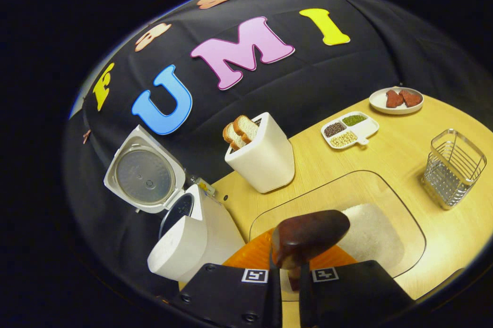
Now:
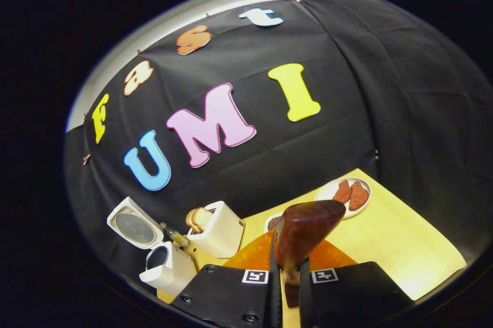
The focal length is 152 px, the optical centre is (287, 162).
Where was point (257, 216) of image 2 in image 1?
[304, 132]
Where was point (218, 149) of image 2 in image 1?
[253, 67]
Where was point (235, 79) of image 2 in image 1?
[267, 15]
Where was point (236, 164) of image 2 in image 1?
[273, 80]
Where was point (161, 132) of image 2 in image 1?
[183, 64]
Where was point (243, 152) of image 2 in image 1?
[280, 69]
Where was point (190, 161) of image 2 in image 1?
[219, 83]
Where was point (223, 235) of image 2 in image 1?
[276, 145]
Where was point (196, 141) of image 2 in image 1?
[228, 62]
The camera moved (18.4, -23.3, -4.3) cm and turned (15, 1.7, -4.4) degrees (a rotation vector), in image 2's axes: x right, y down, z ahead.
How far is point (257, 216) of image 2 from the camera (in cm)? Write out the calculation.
In image 1: (304, 132)
Lens distortion: too large to triangulate
Depth ≈ 61.9 cm
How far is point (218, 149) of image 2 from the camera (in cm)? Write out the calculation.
In image 1: (253, 67)
Lens distortion: too large to triangulate
Depth ≈ 62.0 cm
